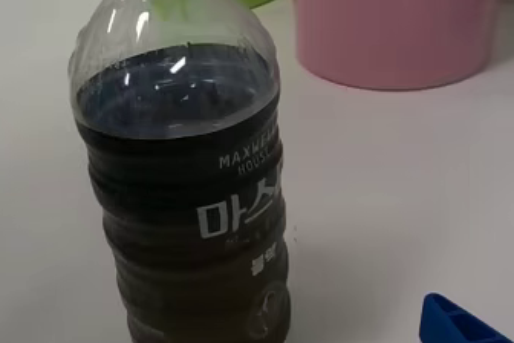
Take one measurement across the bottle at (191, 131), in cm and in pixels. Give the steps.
True size ≈ 6.1 cm
Edge pixels: (82, 138), (276, 126)
Apparent size = √((276 − 82)² + (138 − 126)²) = 194 px
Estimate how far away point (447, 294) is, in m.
0.260
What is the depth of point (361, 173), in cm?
34.2
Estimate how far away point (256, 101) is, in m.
0.177
